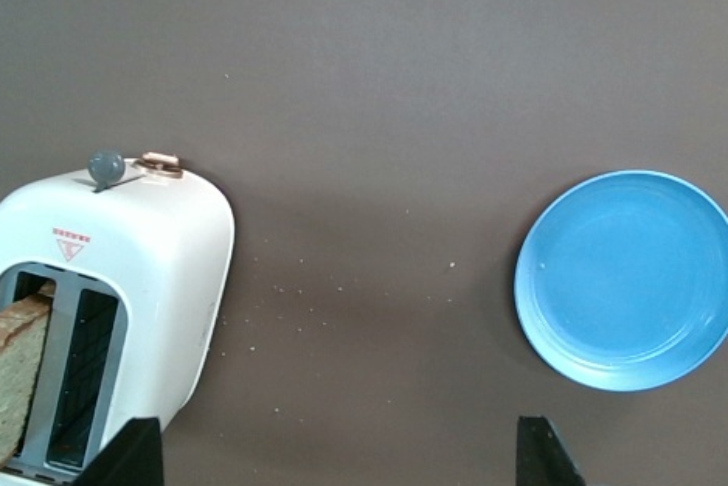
Which of right or left would make the claim 'the toaster isn't on the gripper's ___' the truth, judging by the camera view? -> right
Say the toaster is blown rightward. Does it drift toward the edge or the middle of the image? -> the middle
